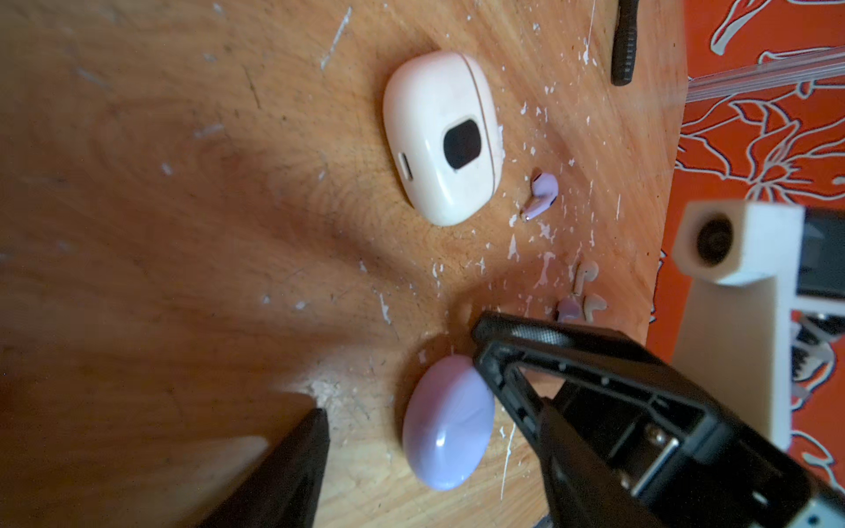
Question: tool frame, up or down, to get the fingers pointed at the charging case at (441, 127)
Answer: Up

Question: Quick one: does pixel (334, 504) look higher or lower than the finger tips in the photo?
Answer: Lower

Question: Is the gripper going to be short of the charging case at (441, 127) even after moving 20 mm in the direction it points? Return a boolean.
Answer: True

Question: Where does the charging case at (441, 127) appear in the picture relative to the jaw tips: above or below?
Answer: Above

